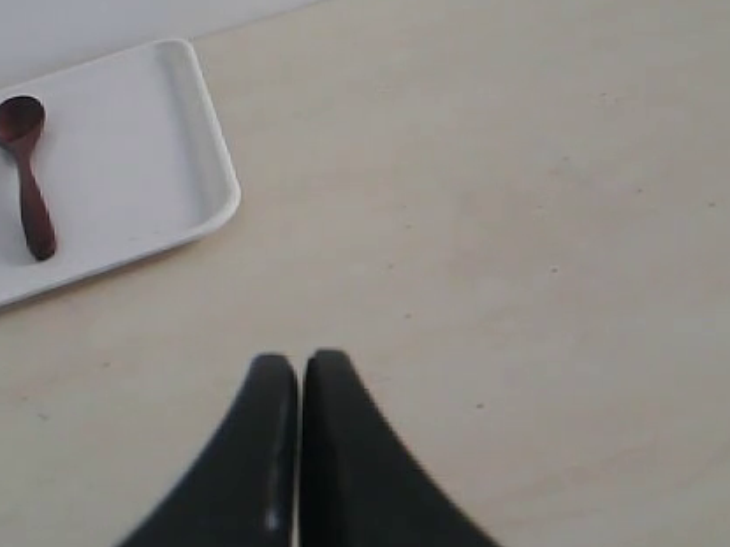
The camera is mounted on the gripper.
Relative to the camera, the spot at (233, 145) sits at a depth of 0.526 meters.
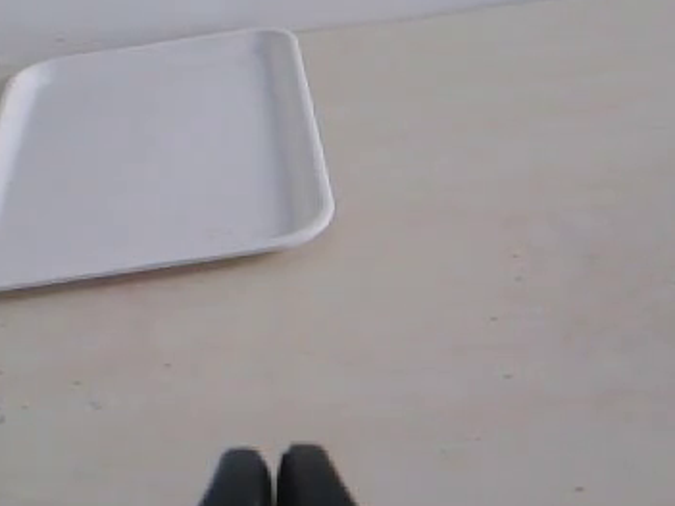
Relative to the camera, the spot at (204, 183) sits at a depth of 0.507 meters.
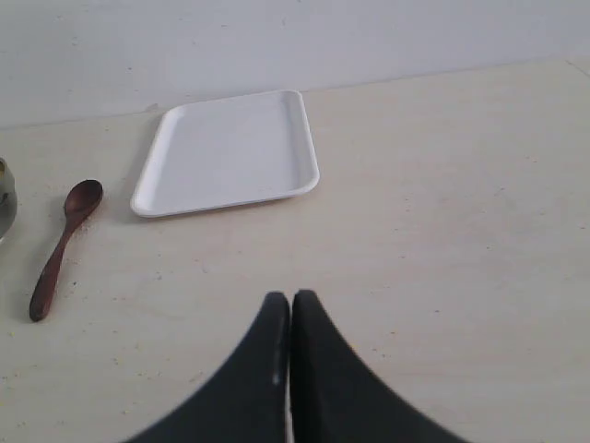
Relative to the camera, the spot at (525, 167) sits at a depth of 0.447 meters.
